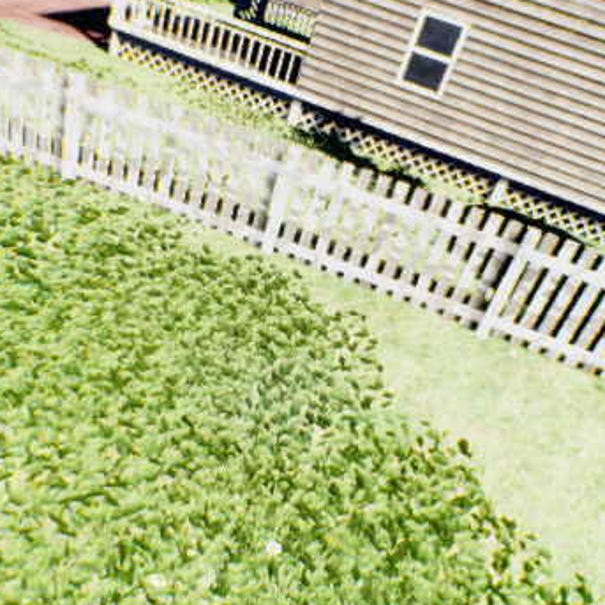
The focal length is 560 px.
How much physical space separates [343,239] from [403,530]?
10.3 ft

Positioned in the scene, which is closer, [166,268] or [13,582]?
[13,582]

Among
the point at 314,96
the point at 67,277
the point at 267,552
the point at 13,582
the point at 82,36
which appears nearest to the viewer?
the point at 13,582

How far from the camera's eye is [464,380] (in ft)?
17.1

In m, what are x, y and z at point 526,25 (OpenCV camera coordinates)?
(4.45, -5.54, 10.94)

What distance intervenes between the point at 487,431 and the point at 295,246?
2.64m

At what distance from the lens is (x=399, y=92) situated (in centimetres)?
1217

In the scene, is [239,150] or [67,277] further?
[239,150]

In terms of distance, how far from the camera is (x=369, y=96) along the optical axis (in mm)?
12375

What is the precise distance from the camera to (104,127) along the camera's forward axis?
5.96 m

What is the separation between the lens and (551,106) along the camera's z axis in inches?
452

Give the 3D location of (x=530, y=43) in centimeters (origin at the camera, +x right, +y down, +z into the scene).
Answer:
(455, -523, 1107)

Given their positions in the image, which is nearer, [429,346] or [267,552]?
[267,552]

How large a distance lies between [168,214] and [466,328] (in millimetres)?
3466

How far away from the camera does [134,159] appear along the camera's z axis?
605 centimetres

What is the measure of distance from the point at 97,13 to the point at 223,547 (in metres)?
21.6

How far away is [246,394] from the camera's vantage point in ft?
13.7

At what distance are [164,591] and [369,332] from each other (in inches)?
121

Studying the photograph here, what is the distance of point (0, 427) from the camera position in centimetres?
334

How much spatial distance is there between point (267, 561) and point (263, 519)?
0.26 meters

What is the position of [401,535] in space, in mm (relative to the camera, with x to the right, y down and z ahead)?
(594, 1395, 3569)

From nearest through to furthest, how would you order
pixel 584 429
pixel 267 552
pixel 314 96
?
1. pixel 267 552
2. pixel 584 429
3. pixel 314 96

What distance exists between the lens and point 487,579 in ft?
11.3
